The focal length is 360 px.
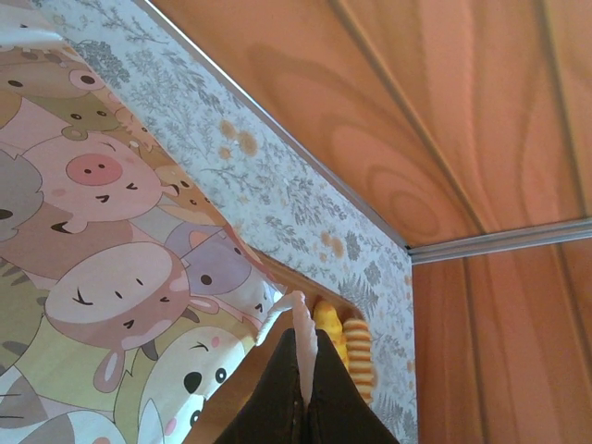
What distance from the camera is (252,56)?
0.530 metres

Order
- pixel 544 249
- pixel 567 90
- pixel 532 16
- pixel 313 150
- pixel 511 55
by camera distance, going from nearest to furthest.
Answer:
1. pixel 532 16
2. pixel 511 55
3. pixel 567 90
4. pixel 313 150
5. pixel 544 249

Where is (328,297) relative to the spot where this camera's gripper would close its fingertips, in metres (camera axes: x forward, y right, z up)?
(0.508, 0.052, -0.094)

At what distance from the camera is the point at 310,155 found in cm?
67.6

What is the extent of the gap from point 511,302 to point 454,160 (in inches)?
14.81

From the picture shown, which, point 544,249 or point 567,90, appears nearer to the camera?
point 567,90

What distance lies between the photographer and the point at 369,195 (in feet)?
2.701

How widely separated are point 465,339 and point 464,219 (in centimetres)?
28.0

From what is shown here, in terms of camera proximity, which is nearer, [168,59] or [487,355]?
[168,59]

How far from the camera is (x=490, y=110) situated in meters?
0.573

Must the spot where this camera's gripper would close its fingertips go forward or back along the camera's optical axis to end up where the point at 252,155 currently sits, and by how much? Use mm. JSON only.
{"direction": "forward", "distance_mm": 441}

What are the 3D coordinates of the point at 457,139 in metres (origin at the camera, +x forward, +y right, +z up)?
(0.637, 0.286, 0.145)

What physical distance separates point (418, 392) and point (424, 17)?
2.533 ft

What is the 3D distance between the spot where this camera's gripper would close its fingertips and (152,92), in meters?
0.409

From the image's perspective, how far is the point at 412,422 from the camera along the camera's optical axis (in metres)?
0.755

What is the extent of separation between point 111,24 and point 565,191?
32.38 inches

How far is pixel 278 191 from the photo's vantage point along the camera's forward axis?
1.870ft

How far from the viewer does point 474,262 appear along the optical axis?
909mm

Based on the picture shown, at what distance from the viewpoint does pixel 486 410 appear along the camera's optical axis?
749 mm

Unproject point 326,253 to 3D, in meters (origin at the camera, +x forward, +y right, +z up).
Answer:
(0.637, 0.052, -0.057)

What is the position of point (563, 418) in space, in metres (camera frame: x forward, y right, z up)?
(0.673, 0.503, -0.372)

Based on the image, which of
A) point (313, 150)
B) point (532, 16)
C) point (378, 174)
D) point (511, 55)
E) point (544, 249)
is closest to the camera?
point (532, 16)

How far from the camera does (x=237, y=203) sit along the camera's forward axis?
19.31 inches

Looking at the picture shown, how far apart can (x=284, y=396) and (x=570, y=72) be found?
629 mm

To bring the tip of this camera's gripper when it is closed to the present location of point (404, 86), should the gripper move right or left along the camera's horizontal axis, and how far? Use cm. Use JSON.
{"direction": "right", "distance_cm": 16.5}

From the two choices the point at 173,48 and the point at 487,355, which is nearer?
the point at 173,48

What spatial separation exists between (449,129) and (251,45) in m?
0.357
